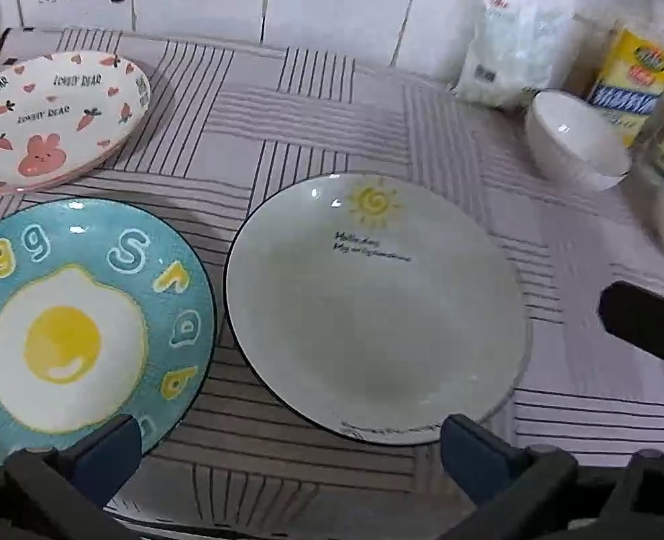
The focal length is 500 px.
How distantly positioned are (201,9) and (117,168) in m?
0.237

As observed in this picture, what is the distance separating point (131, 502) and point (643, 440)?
1.342 ft

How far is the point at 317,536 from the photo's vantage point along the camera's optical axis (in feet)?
1.248

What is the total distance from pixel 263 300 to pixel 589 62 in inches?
18.99

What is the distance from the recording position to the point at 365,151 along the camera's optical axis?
438mm

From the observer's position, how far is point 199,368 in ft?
0.876

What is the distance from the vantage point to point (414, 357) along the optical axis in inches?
12.92

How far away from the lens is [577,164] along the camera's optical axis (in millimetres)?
407

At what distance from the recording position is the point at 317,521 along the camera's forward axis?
0.339 m

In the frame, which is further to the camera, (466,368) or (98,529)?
(466,368)

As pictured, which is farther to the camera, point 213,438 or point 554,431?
point 554,431

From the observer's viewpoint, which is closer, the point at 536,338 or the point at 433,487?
the point at 433,487

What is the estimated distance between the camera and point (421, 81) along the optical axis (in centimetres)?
53.1

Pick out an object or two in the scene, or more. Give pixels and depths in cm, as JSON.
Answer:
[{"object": "pale sun plate", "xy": [374, 318], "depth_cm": 33.9}, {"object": "blue egg plate", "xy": [66, 325], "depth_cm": 28.7}, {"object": "pink rabbit plate", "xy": [49, 121], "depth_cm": 39.4}, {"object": "desk", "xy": [314, 111], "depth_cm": 46.1}]

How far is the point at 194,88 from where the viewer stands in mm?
454

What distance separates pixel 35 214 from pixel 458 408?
0.311 meters

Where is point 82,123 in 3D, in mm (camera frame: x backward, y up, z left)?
(-397, 136, 219)

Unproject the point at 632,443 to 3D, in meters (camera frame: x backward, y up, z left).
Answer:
(-0.319, -0.127, -0.235)
